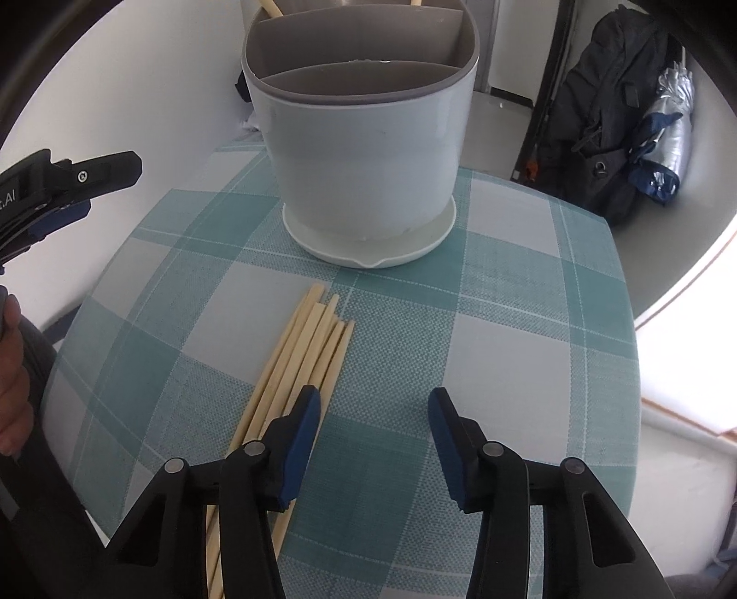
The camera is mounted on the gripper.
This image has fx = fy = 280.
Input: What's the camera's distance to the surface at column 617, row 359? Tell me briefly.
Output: The surface at column 617, row 359 appears at a camera distance of 0.131 meters.
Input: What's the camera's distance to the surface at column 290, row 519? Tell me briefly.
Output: The surface at column 290, row 519 appears at a camera distance of 0.098 meters.
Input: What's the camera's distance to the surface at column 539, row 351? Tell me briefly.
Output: The surface at column 539, row 351 appears at a camera distance of 0.137 meters.
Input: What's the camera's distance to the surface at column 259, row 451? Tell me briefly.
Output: The surface at column 259, row 451 appears at a camera distance of 0.075 meters.
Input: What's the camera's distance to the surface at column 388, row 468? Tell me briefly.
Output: The surface at column 388, row 468 appears at a camera distance of 0.111 meters.
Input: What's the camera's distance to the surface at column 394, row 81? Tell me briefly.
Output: The surface at column 394, row 81 appears at a camera distance of 0.084 meters.
